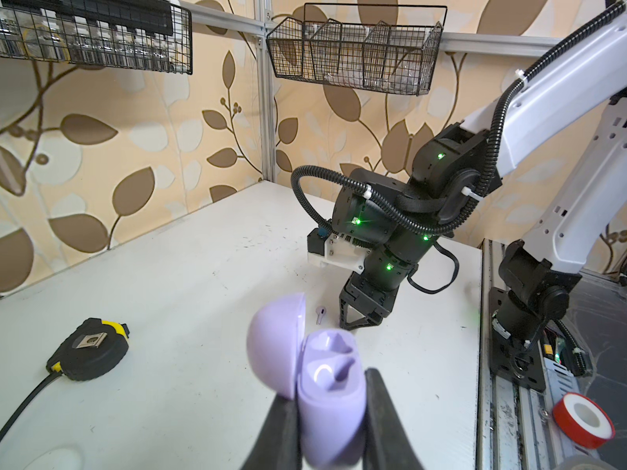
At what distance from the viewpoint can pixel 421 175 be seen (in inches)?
11.39

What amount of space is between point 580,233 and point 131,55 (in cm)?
64.8

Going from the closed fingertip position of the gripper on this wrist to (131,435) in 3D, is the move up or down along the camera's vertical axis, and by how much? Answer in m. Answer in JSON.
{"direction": "down", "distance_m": 0.156}

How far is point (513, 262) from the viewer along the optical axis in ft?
1.222

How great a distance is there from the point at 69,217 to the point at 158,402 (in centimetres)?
40.3

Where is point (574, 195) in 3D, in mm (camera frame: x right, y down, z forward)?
(323, -46, 298)

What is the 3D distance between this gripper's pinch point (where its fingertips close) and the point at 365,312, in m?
0.265

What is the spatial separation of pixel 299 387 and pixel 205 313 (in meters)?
0.423

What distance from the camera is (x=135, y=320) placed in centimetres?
43.3

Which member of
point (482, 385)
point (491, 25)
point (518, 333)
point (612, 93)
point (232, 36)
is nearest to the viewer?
point (612, 93)

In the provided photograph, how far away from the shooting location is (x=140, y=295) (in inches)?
18.75

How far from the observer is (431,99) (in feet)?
2.043

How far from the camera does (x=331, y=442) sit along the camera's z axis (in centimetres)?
6.3

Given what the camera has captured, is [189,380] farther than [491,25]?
No

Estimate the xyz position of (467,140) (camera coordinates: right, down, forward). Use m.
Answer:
(0.162, -0.093, 0.261)

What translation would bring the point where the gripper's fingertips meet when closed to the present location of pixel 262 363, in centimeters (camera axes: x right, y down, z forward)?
(-2.0, -1.8, -2.0)

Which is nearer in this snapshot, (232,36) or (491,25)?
(491,25)

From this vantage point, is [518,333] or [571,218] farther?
[518,333]

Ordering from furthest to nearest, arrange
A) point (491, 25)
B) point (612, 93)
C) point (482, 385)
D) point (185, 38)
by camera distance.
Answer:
point (491, 25) → point (185, 38) → point (482, 385) → point (612, 93)

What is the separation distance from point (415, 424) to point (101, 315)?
48.3 cm

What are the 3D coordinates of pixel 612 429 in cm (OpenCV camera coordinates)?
(35.6, 21.6, 28.2)

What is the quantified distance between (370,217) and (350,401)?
22.7 centimetres

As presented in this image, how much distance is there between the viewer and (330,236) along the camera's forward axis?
1.232 feet

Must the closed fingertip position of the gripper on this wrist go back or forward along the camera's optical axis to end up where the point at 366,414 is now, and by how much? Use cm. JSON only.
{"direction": "back", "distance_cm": 2.6}

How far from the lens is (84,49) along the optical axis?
36.0 centimetres

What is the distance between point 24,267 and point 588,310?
1.044 meters

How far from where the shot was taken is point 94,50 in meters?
0.368
